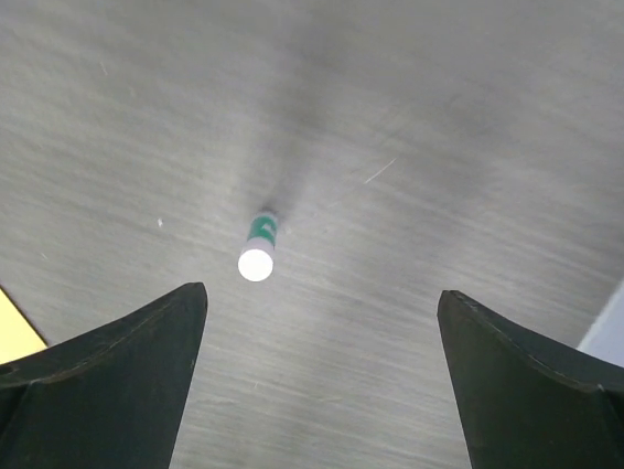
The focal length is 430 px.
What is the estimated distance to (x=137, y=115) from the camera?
302 millimetres

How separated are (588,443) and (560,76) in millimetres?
316

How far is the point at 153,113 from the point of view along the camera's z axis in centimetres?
30.2

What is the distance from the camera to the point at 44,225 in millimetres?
323

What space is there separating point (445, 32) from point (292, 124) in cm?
12.2

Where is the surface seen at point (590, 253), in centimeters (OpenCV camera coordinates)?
(23.4, 1.6, 35.1)

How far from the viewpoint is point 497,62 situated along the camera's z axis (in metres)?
0.30

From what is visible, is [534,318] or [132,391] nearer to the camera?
[132,391]

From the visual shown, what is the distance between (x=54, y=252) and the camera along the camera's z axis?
32.9 centimetres

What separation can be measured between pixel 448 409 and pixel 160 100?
14.04 inches

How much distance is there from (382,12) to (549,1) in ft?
0.38

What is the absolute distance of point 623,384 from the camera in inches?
2.58

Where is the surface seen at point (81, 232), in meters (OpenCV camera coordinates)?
(-0.171, -0.001, 0.325)

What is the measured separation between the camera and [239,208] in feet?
1.07

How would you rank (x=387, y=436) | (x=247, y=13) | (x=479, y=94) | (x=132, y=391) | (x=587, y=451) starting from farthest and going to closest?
(x=387, y=436)
(x=479, y=94)
(x=247, y=13)
(x=132, y=391)
(x=587, y=451)

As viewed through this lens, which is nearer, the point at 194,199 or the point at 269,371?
the point at 194,199

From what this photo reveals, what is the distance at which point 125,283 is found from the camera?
339 mm

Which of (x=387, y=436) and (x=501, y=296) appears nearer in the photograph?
(x=501, y=296)

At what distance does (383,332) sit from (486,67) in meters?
0.22

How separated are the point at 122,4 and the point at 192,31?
0.04 meters

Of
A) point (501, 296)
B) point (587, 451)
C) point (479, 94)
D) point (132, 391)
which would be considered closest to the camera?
point (587, 451)

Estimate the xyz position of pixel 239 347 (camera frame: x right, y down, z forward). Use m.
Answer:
(-0.060, 0.094, 0.362)

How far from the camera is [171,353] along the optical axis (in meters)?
0.12
